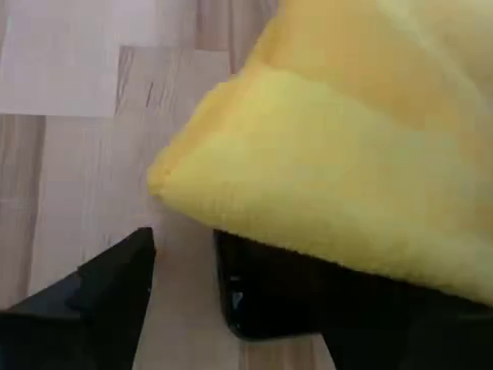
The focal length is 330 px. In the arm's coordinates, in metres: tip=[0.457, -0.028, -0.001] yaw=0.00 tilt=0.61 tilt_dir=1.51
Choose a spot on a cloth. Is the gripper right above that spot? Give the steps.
Cloth: at (349, 176)
Where the gripper would land: (228, 246)
Error right in the picture ≈ 0.024 m
Error up in the picture ≈ 0.013 m
Picture right, in the arm's axes = (cos(yaw), sin(yaw)) = (cos(0.00), sin(0.00)) = (1.000, 0.000)
Picture up, in the arm's axes = (-sin(yaw), cos(yaw)) = (0.000, 1.000)
Move = error right × picture right + error up × picture up = 0.024 × (1.000, 0.000) + 0.013 × (0.000, 1.000) = (0.024, 0.013) m
New position = tip + move = (0.457, -0.028) + (0.024, 0.013) = (0.481, -0.015) m
Distance to move = √(0.024² + 0.013²) = 0.027 m
Lined up (within 0.02 m)? 0.027 ≥ 0.02, so no
